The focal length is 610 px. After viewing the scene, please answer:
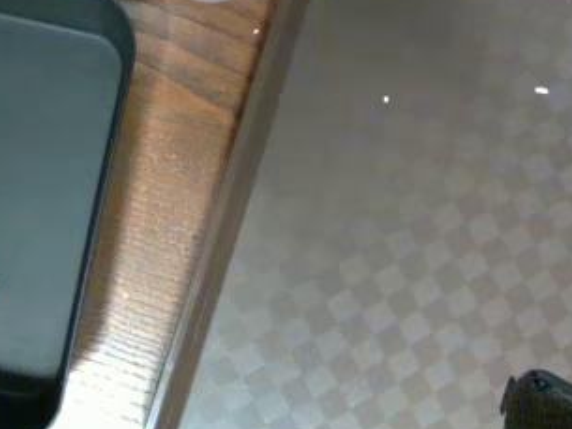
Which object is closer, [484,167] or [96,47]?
[96,47]

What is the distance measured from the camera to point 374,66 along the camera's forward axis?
0.947 feet

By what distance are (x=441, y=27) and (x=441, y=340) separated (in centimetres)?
14.8

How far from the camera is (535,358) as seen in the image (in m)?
0.303

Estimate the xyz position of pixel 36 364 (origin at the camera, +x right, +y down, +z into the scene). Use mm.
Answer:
(-113, 68, 267)

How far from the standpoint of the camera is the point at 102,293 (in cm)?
27.3

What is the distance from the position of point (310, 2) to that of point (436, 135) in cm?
8.6

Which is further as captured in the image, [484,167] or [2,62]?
[484,167]

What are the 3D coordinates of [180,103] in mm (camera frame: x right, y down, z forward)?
(-49, -51, 277)

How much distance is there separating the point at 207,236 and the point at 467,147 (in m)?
0.130

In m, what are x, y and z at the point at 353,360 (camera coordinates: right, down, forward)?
(0.030, 0.068, 0.290)

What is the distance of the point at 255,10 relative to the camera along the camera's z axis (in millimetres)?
282

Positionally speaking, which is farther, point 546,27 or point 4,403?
point 546,27

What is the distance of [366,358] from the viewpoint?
29.1 centimetres

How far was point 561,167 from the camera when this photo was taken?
11.95 inches

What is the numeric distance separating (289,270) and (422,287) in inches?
2.49

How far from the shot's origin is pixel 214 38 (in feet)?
0.915

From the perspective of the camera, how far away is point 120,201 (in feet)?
0.899

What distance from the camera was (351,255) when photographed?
289 millimetres

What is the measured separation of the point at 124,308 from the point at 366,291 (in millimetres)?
112

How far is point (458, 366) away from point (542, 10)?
6.87 inches
